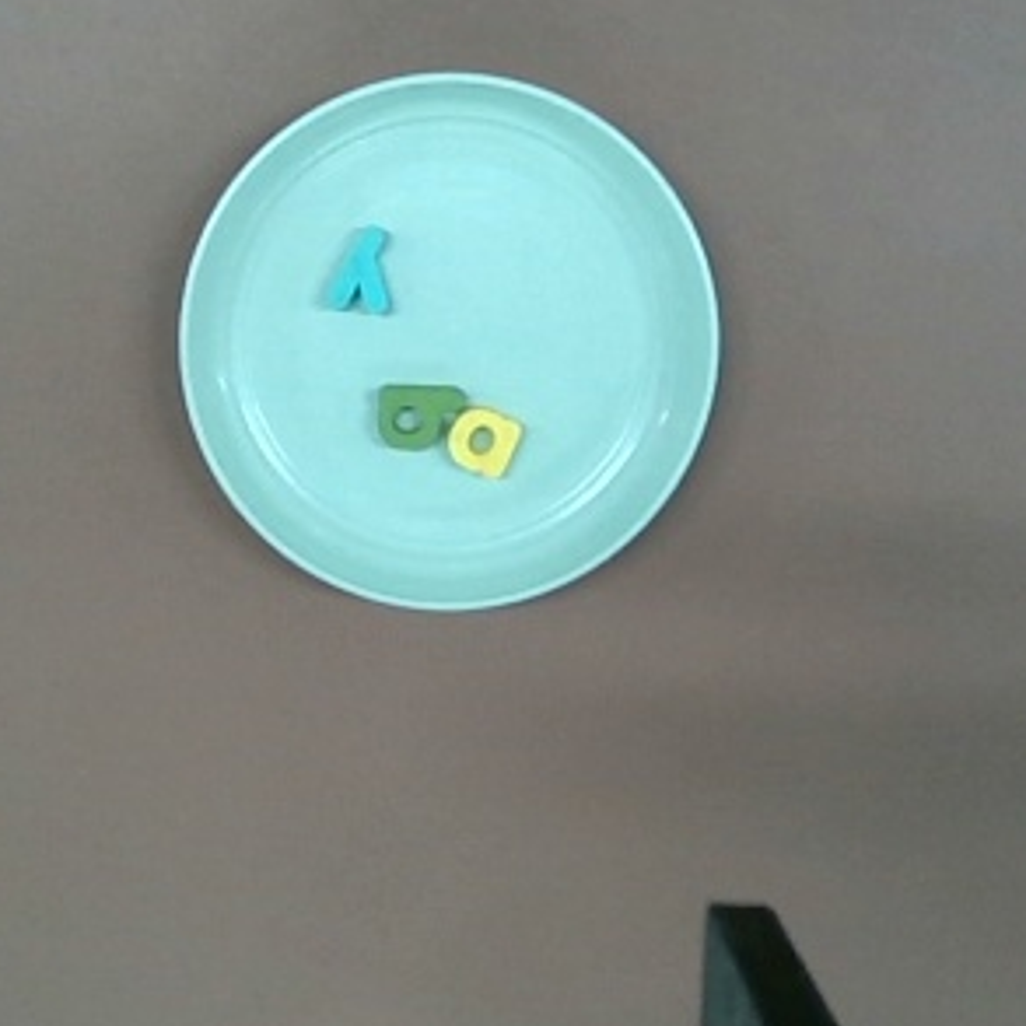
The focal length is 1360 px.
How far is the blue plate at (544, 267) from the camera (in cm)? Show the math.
True size: about 19.8 cm
Opposite edges: (180, 341), (716, 341)
Size in pixels = 716 - 180 = 536 px
Distance from the camera = focal length * true size / size in pixels = 1360 * 19.8 / 536 = 50.2 cm
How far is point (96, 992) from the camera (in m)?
0.576
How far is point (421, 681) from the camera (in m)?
0.548
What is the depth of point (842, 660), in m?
0.544
